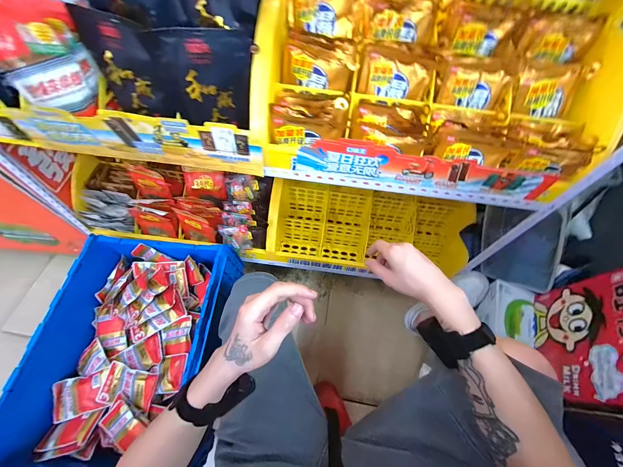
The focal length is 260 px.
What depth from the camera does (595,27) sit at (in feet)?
1.643

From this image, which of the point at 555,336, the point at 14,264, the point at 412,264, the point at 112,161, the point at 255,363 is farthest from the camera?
the point at 14,264

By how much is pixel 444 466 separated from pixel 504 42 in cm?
76.0

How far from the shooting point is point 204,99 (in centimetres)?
48.4

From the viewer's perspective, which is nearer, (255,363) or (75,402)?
(255,363)

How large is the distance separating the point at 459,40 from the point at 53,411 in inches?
49.79

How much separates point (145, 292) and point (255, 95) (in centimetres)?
64.8

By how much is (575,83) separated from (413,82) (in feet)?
1.044

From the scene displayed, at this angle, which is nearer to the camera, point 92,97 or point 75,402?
point 92,97

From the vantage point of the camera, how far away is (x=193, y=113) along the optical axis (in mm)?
507

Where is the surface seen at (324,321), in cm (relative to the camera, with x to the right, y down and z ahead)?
(5.7, 37.7, 111.6)

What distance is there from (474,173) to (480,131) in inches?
3.13

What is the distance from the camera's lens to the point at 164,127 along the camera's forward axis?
1.620 feet

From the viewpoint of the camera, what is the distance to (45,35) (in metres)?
0.419

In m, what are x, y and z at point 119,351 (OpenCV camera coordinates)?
(-0.566, 0.348, 0.771)

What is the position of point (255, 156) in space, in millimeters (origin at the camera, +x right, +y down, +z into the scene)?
(-114, -156, 530)

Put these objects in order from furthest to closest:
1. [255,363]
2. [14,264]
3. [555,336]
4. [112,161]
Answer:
[14,264] > [112,161] > [555,336] > [255,363]

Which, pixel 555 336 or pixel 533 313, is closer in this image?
pixel 555 336

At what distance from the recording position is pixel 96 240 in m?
0.782

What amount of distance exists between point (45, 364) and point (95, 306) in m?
0.165

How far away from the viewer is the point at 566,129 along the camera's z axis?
0.514 m

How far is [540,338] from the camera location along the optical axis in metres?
0.703

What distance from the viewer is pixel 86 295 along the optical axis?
0.751m
